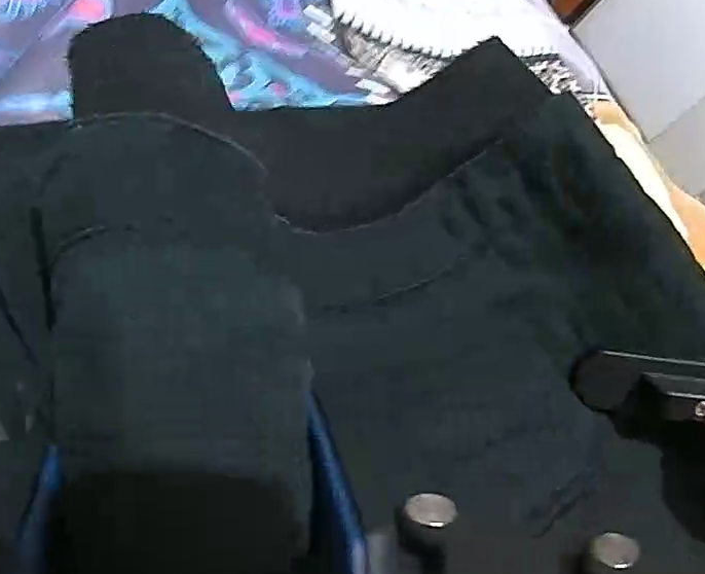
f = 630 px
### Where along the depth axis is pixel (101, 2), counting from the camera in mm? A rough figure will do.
218 millimetres

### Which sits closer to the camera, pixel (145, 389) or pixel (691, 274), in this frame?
pixel (145, 389)

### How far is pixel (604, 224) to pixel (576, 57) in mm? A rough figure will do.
441 millimetres

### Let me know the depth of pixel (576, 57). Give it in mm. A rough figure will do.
553 millimetres

